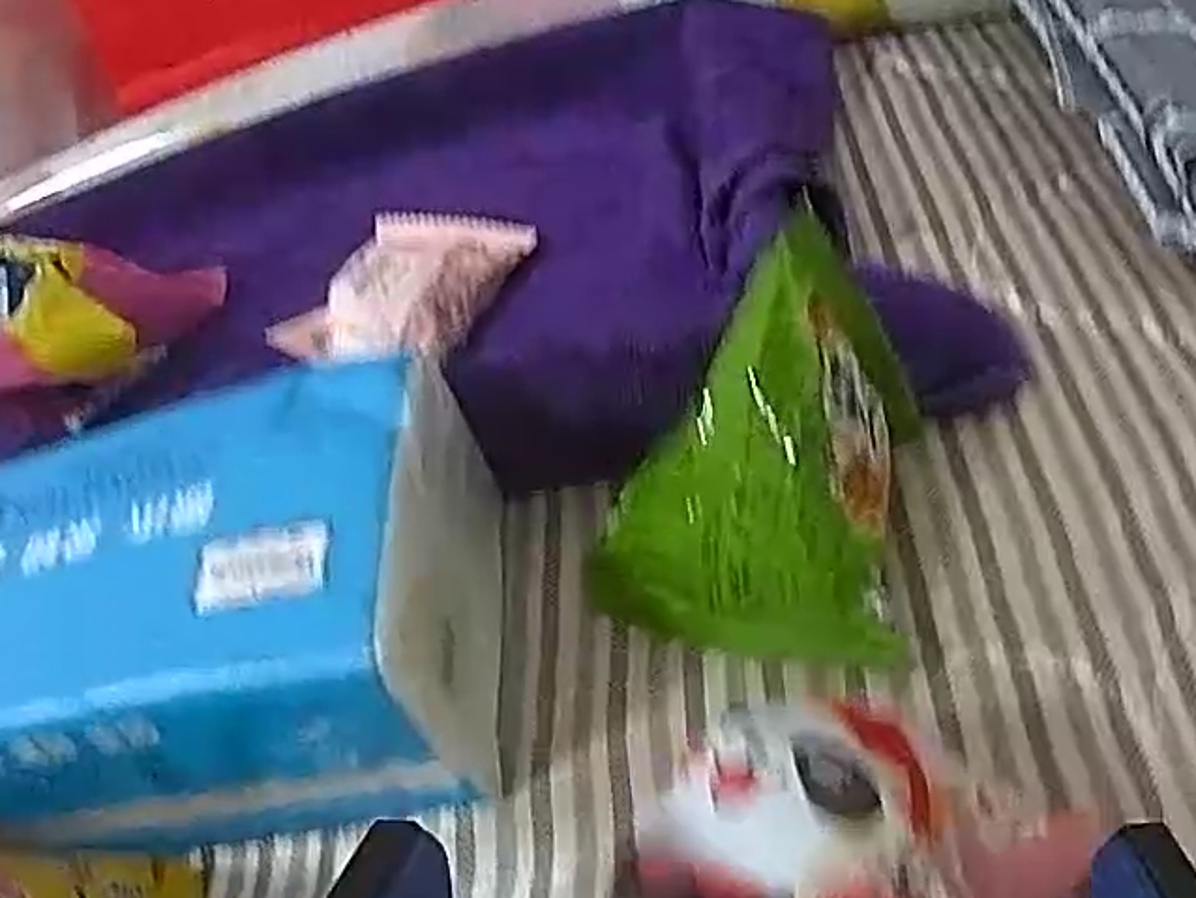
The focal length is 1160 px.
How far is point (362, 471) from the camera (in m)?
0.204
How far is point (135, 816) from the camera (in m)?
0.204
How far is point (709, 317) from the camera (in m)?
0.249
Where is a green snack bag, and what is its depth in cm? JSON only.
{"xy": [743, 538], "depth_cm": 21.8}
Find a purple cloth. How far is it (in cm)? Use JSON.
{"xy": [649, 141], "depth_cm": 36.9}
